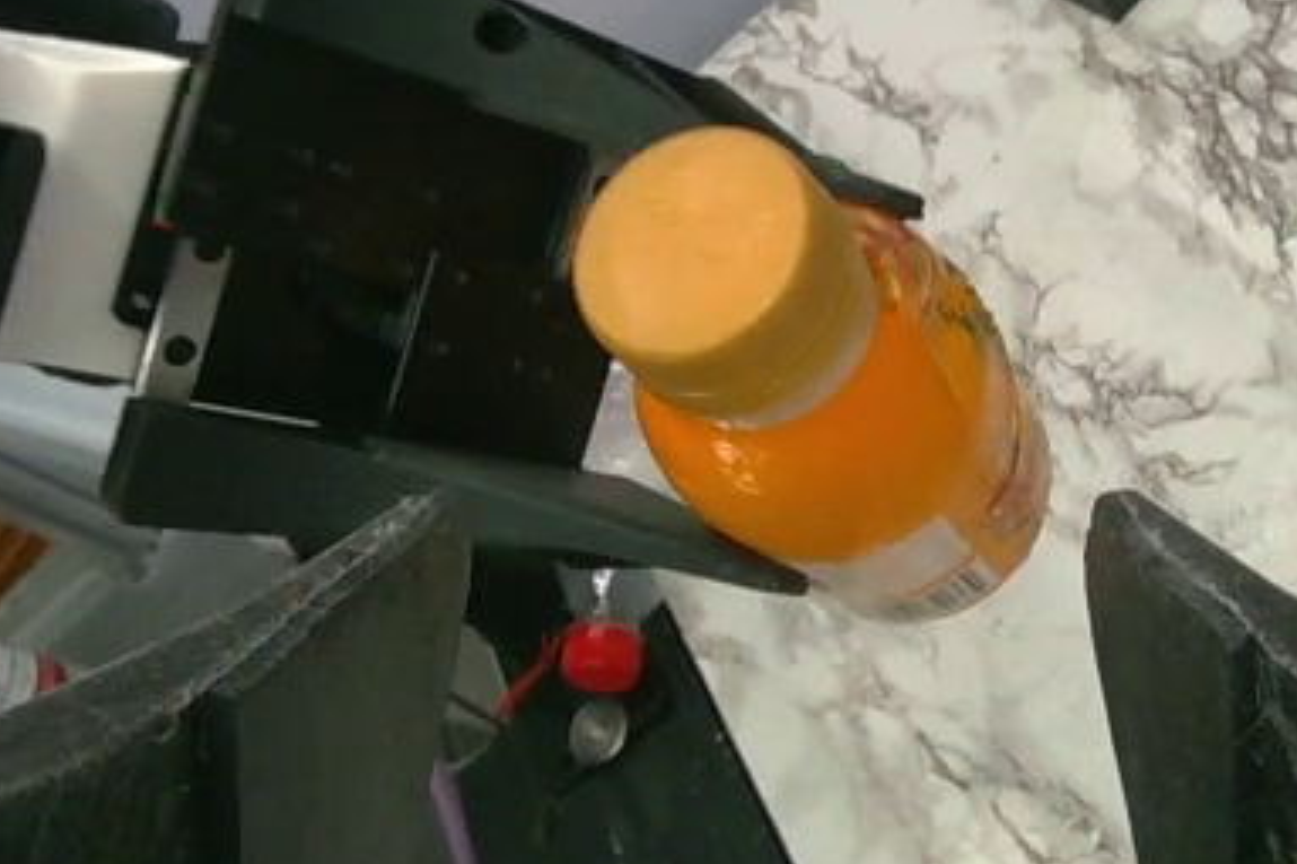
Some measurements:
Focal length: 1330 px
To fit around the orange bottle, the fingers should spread 2.3 inches.
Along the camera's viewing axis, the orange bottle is 8.2 inches out.
